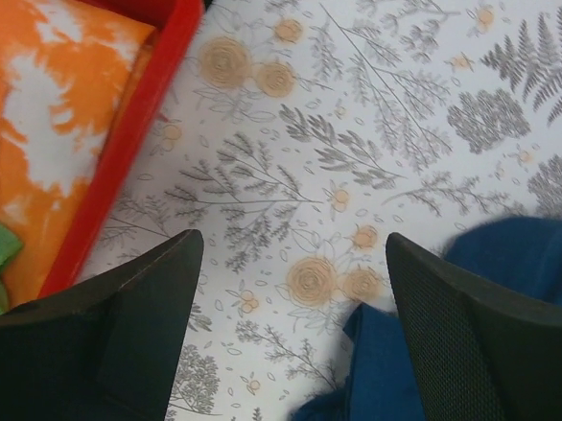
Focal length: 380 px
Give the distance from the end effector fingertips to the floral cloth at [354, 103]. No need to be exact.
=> about 7 in
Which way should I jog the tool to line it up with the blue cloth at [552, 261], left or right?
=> right
